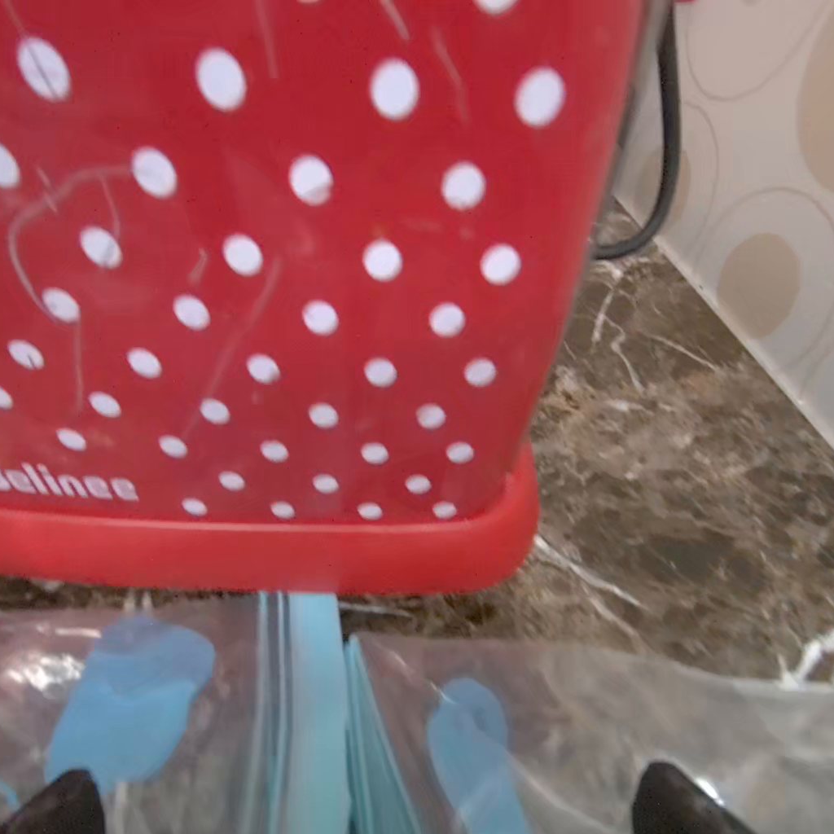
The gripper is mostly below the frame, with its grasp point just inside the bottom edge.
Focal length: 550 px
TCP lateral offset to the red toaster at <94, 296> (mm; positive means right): -51
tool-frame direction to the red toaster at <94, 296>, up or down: up
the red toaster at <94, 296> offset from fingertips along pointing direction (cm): 4
